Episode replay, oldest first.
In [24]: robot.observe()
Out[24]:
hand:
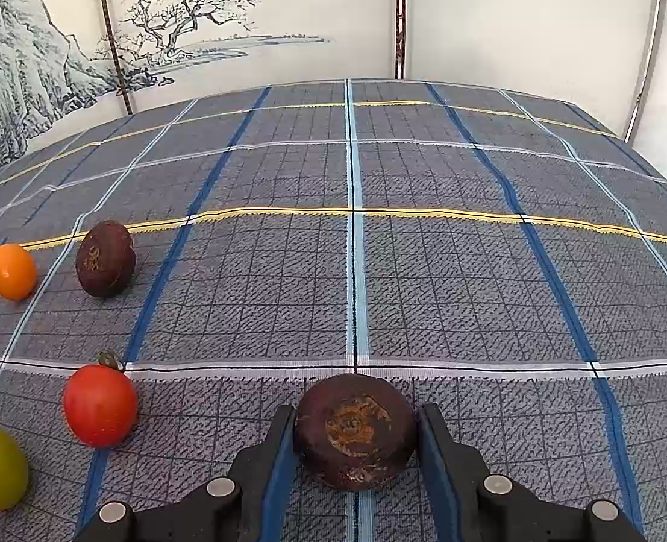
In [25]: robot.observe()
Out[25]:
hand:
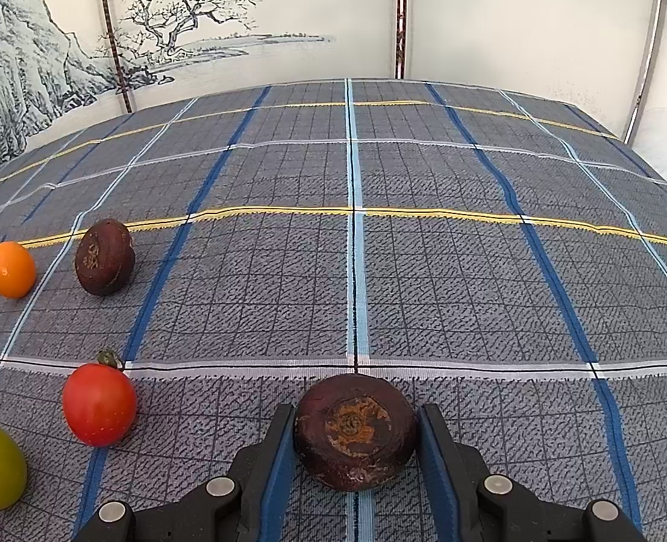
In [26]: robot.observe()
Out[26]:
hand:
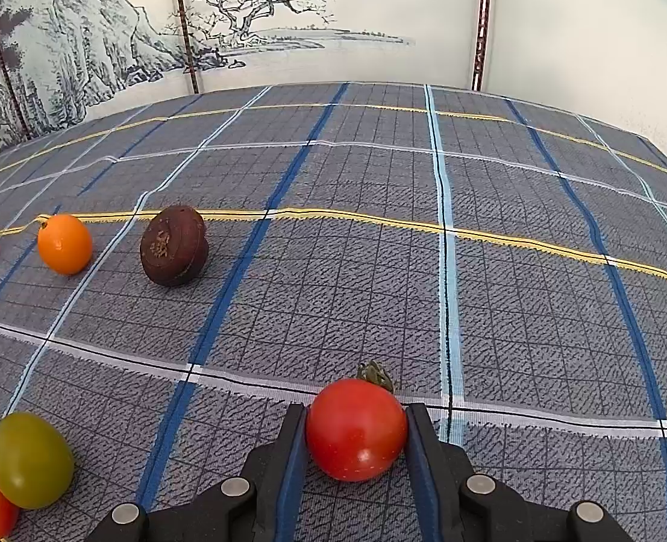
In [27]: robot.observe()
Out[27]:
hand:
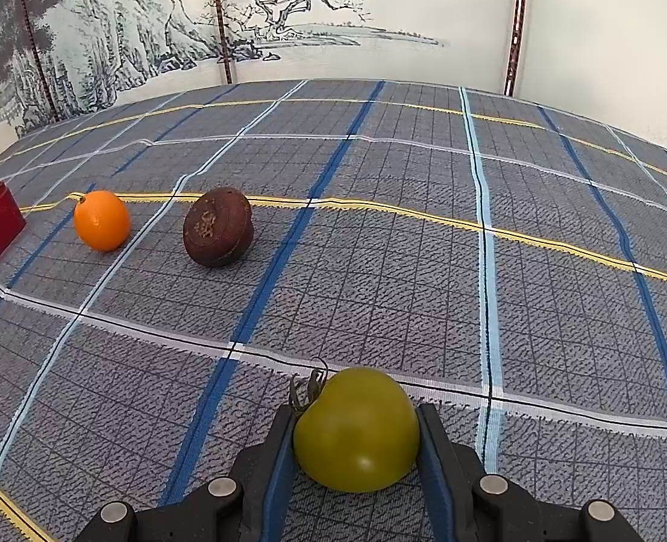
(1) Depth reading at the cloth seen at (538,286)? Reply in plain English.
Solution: The estimated depth of the cloth seen at (538,286) from the camera is 166 millimetres.
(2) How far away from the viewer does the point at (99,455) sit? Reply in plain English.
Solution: The scene depth at the point at (99,455) is 114 millimetres.
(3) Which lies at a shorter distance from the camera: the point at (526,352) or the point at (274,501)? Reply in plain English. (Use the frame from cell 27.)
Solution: Checking the point at (526,352) against the point at (274,501), the one with less depth is the point at (274,501).
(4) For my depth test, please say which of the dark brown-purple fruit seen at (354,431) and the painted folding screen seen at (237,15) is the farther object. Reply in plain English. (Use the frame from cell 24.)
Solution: Between the dark brown-purple fruit seen at (354,431) and the painted folding screen seen at (237,15), the one lying at greater depth is the painted folding screen.
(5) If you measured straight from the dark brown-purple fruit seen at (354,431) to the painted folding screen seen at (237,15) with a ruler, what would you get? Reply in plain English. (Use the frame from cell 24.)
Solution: Between the dark brown-purple fruit seen at (354,431) and the painted folding screen seen at (237,15), the distance is 624 millimetres.
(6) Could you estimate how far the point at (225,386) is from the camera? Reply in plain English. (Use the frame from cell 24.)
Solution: Judging by eye, the point at (225,386) is 136 millimetres from the camera.
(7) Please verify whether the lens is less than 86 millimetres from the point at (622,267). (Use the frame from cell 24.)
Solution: Nope.
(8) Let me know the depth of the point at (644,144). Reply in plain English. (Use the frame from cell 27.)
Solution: The range from the camera to the point at (644,144) is 353 millimetres.
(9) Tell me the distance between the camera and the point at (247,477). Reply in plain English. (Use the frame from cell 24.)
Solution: From where the picture was taken, the point at (247,477) is about 77 millimetres away.
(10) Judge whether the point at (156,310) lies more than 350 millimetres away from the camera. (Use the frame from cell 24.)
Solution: Nope.
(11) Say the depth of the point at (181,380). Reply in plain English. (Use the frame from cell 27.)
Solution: The camera sees the point at (181,380) at a depth of 138 millimetres.
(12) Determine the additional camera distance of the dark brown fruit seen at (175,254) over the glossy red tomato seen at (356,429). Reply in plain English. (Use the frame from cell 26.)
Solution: Measured from the camera, the dark brown fruit seen at (175,254) sits behind the glossy red tomato seen at (356,429) by 71 millimetres.
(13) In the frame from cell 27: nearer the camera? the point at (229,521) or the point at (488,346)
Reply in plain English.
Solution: Between the point at (229,521) and the point at (488,346), the one more in the foreground is the point at (229,521).
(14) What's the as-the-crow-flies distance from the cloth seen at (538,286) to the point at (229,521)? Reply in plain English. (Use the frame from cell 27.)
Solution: The point at (229,521) lies at a distance from the cloth seen at (538,286) of about 169 millimetres.
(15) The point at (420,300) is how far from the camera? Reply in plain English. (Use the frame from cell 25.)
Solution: The depth of the point at (420,300) is 163 millimetres.
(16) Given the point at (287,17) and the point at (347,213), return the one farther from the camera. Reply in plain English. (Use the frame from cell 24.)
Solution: Out of the point at (287,17) and the point at (347,213), the one further from the camera is the point at (287,17).
